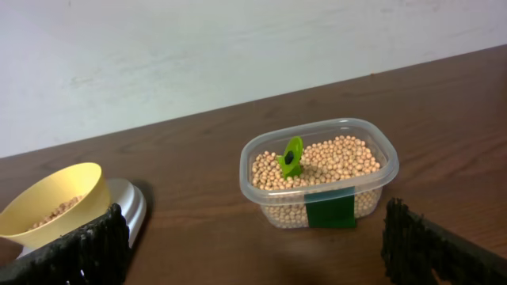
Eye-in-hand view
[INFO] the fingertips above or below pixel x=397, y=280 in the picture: above
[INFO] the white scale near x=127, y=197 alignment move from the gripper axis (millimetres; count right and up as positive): -169, -143
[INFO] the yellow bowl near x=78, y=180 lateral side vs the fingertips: left
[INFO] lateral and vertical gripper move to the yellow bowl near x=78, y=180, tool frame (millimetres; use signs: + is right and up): -244, -128
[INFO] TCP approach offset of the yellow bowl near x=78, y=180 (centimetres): 22.8
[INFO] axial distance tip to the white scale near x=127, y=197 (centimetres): 21.1
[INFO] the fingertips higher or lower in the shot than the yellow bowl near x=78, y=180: lower
